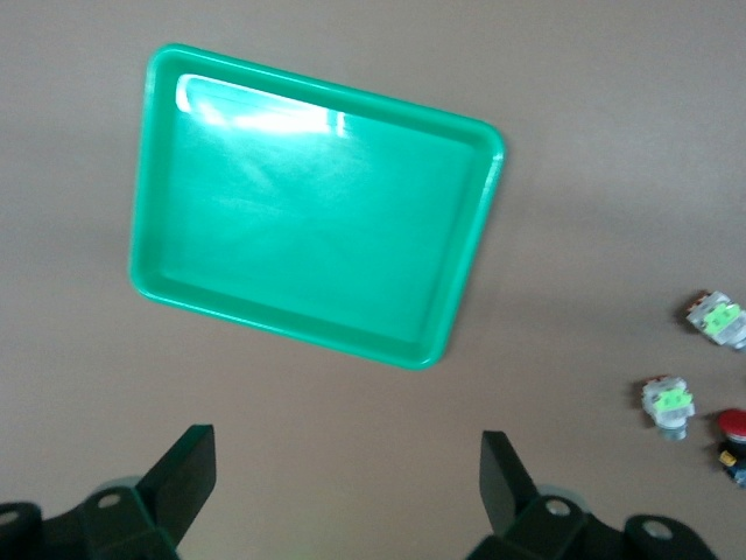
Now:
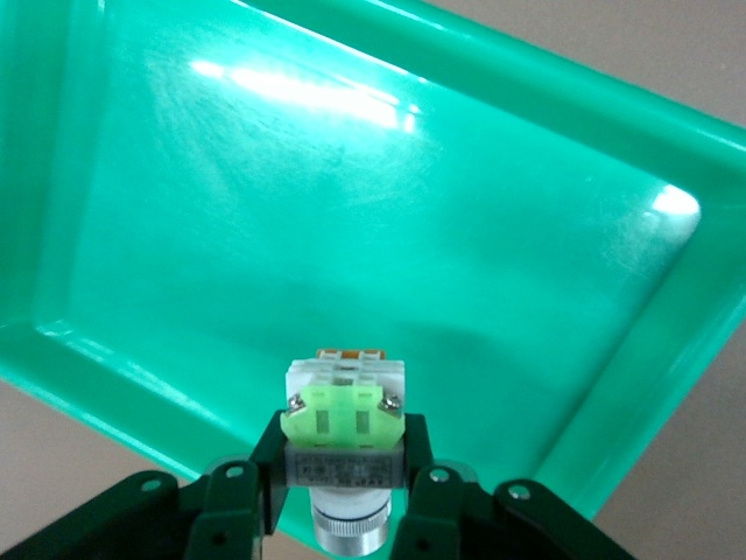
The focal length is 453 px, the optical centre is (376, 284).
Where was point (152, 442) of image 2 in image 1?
[244, 317]
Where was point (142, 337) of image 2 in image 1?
[226, 267]
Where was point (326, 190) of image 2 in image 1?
[315, 171]
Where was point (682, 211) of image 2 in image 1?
[468, 153]
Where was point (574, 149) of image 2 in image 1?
[420, 135]
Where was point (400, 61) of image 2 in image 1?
[340, 108]
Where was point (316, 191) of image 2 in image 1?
[310, 172]
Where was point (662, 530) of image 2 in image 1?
[499, 304]
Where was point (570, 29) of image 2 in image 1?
[408, 86]
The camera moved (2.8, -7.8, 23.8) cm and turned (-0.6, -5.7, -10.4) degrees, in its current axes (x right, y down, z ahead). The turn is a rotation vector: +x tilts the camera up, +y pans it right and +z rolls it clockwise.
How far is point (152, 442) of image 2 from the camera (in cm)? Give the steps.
Match in image 1: (244, 317)
Lens distortion: small
Without the rotation = (244, 317) rotated by (0.6, 5.7, 10.4) degrees = (288, 292)
Shift in y = 292 - 442 = -150 px
Pixels from centre = 292 - 284 = 8 px
Depth = (focal length · move down - pixels from centre · move ahead) / shift = (453 · (-7.8) - 8 · 23.8) / (-150) = (-3533.4 - 190.4) / (-150) = -3723.8 / (-150) = 24.8 cm
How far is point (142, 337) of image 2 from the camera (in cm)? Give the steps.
Match in image 1: (226, 267)
Lens distortion: small
Without the rotation = (226, 267) rotated by (0.6, 5.7, 10.4) degrees = (280, 241)
Shift in x = 280 - 142 = 138 px
Pixels from centre = 280 - 376 = -96 px
Depth = (focal length · move right - pixels from centre · move ahead) / shift = (453 · 2.8 - (-96) · 23.8) / 138 = (1268.4 - (-2284.8)) / 138 = 3553.2 / 138 = 25.7 cm
